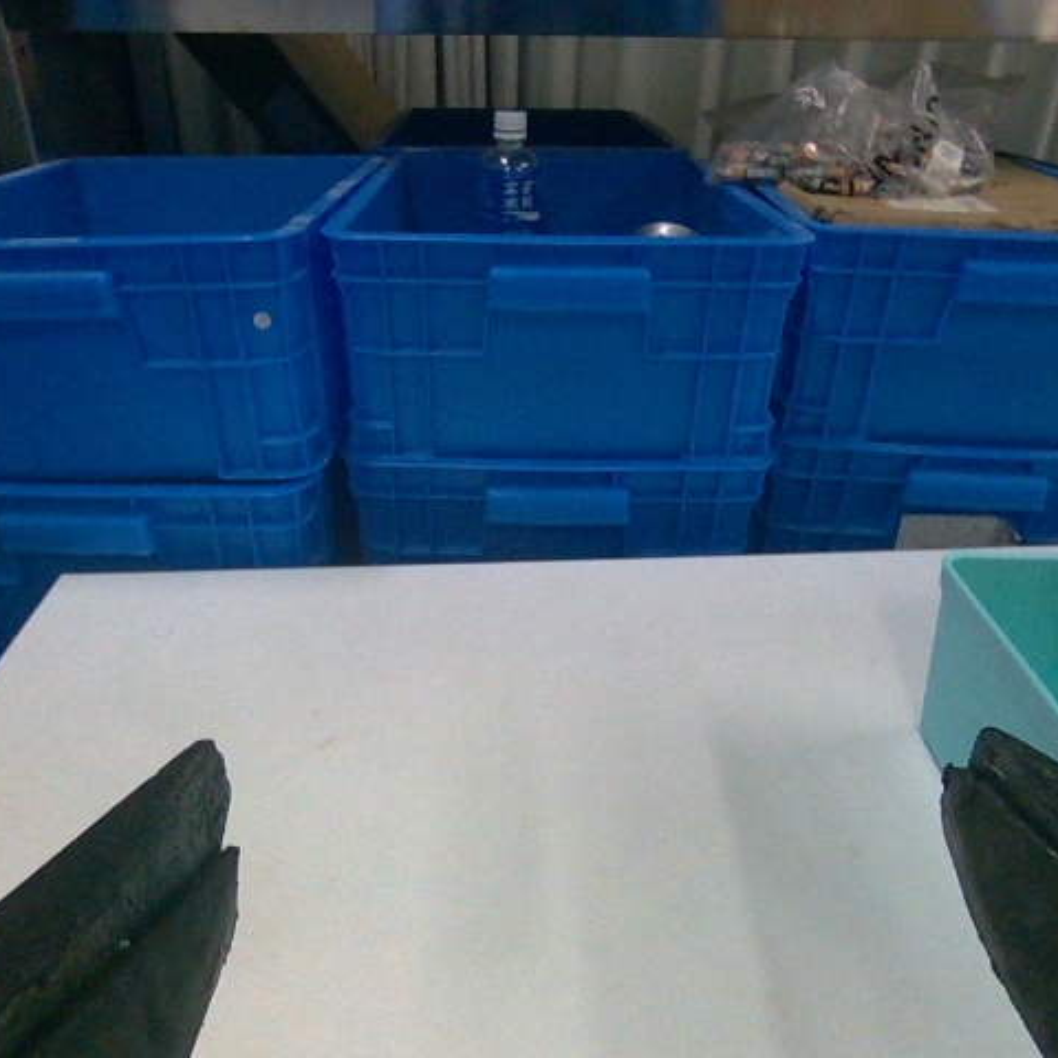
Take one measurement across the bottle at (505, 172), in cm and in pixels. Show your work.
True span ≈ 5.3 cm
Edges: (481, 175), (536, 170)
Apparent span = √((536 − 481)² + (175 − 170)²) = 55 px
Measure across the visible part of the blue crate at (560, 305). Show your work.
True span ≈ 29.1 cm
Edges: (344, 305), (785, 305)
Apparent span = 785 − 344 = 441 px
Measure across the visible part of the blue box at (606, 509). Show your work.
True span ≈ 29.4 cm
Edges: (358, 509), (752, 509)
Apparent span = 752 − 358 = 394 px
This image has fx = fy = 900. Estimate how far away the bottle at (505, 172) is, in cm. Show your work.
Depth = focal length × true span / apparent span = 900 × 5.3 / 55 = 86.7 cm
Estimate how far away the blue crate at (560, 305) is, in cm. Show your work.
Depth = focal length × true span / apparent span = 900 × 29.1 / 441 = 59.4 cm
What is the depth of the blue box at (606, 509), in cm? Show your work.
Depth = focal length × true span / apparent span = 900 × 29.4 / 394 = 67.2 cm
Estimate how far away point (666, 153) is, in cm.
91.6
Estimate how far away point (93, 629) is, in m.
0.550
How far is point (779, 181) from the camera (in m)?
0.775
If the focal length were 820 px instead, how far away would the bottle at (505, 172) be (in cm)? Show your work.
Depth = focal length × true span / apparent span = 820 × 5.3 / 55 = 79.0 cm
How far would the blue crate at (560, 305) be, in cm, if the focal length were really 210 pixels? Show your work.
Depth = focal length × true span / apparent span = 210 × 29.1 / 441 = 13.9 cm
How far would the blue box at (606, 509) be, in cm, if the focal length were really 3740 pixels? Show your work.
Depth = focal length × true span / apparent span = 3740 × 29.4 / 394 = 279.1 cm
